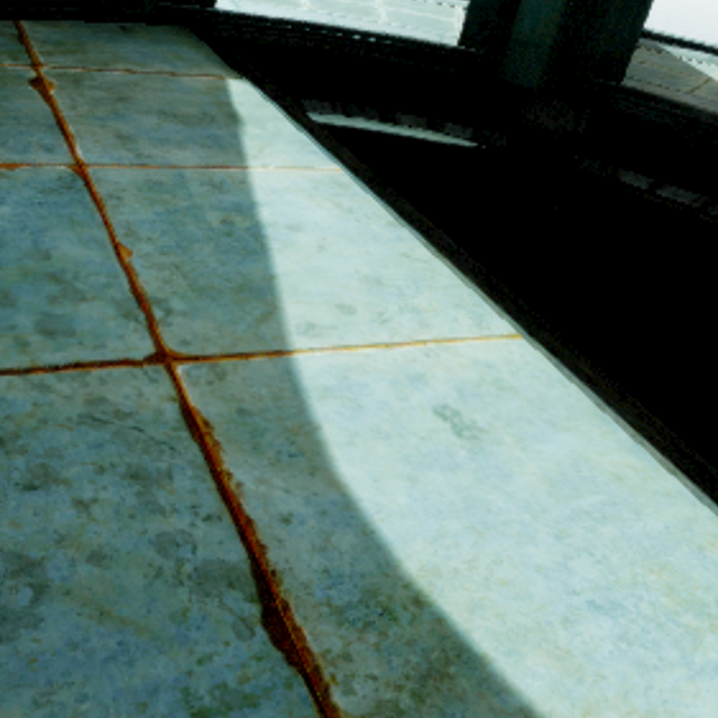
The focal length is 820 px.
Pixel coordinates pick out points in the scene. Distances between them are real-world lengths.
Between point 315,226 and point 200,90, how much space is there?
195 cm

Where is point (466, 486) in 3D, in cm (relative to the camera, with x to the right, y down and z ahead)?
(28, 35, 237)

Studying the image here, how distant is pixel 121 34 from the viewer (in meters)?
5.84

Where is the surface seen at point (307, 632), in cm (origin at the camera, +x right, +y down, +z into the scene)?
(-12, 60, 182)

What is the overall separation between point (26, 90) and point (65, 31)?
1.50 metres

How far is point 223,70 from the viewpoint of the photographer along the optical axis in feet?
18.2

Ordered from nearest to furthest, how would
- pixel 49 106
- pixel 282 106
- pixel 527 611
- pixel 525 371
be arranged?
pixel 527 611
pixel 525 371
pixel 49 106
pixel 282 106

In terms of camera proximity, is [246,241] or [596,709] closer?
[596,709]

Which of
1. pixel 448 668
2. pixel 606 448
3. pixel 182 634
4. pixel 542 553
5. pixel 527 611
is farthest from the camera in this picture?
pixel 606 448

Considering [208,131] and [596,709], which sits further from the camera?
[208,131]

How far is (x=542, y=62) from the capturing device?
6748 millimetres

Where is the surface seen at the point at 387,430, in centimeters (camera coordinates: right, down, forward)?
(7, 21, 250)

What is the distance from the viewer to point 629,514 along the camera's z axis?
244 cm

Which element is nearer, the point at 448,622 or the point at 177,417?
the point at 448,622

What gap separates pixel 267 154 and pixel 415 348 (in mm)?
1850

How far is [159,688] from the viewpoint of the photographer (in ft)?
5.30

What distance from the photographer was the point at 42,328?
2.52 m

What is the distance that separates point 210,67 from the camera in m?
5.54

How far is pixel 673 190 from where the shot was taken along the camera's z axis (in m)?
6.87

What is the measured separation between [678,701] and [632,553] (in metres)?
0.44

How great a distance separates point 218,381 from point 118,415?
356 mm

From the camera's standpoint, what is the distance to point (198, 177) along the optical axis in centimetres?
384

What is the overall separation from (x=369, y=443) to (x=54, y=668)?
111 cm
